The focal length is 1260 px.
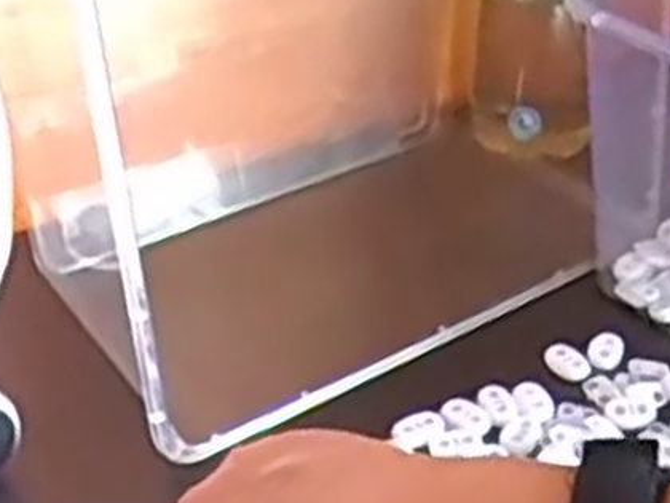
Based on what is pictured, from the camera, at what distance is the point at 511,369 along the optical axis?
0.555 m

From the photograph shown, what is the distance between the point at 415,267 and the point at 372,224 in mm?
32

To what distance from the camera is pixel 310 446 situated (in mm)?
374

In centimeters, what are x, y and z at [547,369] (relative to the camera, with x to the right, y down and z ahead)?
(9.6, 5.3, 55.8)

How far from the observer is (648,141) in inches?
24.95

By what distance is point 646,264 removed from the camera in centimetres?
62.1

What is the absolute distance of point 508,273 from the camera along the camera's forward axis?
661 millimetres

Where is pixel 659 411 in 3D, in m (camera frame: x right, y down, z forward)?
(0.141, 0.069, 0.535)

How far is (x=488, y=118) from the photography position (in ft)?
2.398

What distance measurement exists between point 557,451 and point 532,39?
26.7 centimetres

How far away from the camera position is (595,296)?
0.607 m

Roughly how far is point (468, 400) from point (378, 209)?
0.163 metres

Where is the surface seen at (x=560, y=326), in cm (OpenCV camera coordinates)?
(10.5, 3.5, 58.1)

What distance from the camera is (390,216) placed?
0.671m

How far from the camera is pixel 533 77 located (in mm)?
703
